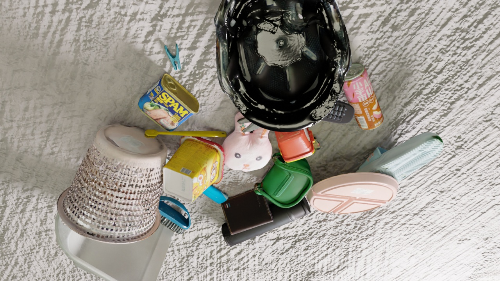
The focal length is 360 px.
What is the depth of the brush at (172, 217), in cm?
95.4
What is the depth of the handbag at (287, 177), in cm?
89.5
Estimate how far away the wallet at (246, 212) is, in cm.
95.1
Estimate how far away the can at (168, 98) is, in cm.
76.3
